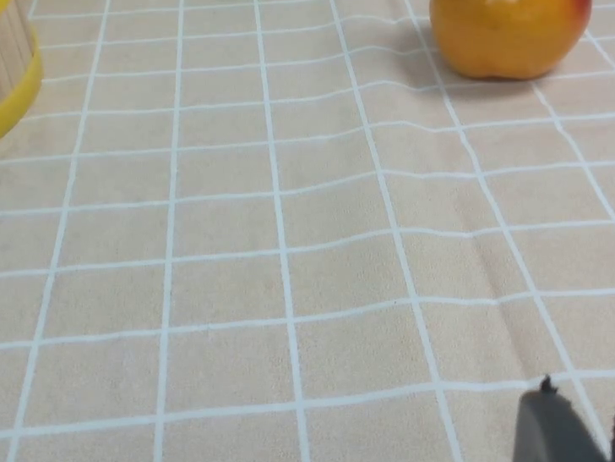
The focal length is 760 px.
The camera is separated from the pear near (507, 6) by 15.0 inches.
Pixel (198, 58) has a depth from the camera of 17.6 inches.
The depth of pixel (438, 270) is 12.1 inches.
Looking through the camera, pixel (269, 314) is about 11.5 inches away.
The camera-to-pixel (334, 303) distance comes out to 11.7 inches.
